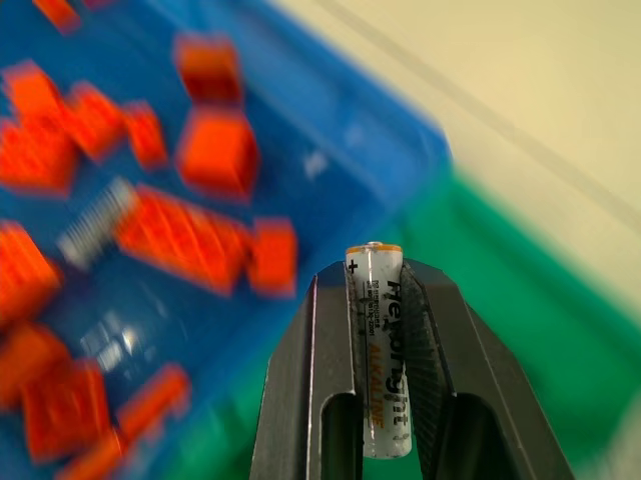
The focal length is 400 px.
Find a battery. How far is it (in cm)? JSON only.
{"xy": [373, 264], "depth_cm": 9.1}
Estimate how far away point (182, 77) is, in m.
0.22
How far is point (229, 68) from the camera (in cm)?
21.5
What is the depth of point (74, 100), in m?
0.23
